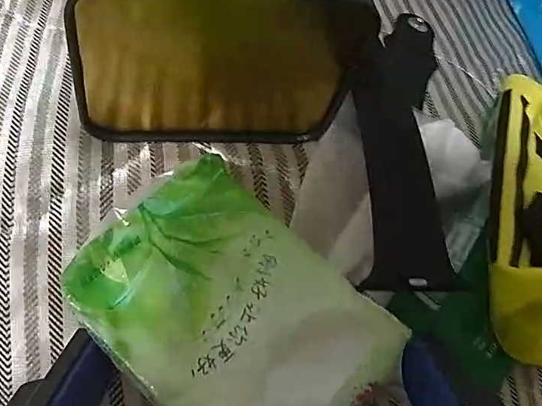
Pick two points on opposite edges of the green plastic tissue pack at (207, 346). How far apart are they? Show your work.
Real size ≈ 5.2 cm
Edge pixels: (154, 404), (304, 241)
Apparent size = √((304 − 154)² + (404 − 241)²) = 222 px
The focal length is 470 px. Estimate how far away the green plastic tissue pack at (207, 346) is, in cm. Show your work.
Depth = focal length × real size ÷ apparent size = 470 × 5.2 ÷ 222 = 11.0 cm
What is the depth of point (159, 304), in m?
0.102
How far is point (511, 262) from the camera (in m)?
0.123
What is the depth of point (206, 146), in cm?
15.1
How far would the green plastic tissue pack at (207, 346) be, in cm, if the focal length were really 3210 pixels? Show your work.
Depth = focal length × real size ÷ apparent size = 3210 × 5.2 ÷ 222 = 75.2 cm
